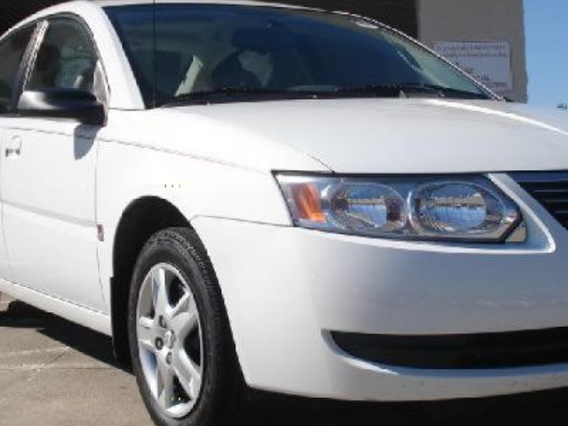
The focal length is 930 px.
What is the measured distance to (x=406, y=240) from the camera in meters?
2.51

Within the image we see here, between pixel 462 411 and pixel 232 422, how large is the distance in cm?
74

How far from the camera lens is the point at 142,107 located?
134 inches

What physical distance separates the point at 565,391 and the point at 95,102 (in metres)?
2.12

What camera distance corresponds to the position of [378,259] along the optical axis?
2473mm

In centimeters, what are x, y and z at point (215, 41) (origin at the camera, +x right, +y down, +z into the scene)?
(-28, -70, 383)

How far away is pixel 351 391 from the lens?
8.43 feet

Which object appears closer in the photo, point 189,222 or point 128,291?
point 189,222

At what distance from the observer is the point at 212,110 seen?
3226mm

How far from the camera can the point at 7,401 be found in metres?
3.81

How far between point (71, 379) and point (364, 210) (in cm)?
206

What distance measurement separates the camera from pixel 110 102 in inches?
141

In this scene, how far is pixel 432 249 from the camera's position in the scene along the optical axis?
2.48m

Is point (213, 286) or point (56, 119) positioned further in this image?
point (56, 119)

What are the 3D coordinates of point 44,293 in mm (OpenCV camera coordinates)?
(-1042, 351, 4094)

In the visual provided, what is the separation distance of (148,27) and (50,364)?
167cm

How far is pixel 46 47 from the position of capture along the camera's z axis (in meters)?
4.46

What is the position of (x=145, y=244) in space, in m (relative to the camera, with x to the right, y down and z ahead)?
(-0.49, 0.11, 3.29)

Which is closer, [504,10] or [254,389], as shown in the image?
[254,389]

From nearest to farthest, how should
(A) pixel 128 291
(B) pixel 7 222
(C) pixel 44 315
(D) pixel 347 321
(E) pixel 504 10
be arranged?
(D) pixel 347 321
(A) pixel 128 291
(B) pixel 7 222
(C) pixel 44 315
(E) pixel 504 10

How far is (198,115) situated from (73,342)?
7.23 ft

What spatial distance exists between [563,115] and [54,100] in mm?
1886

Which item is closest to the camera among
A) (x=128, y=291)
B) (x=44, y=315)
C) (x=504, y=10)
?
(x=128, y=291)
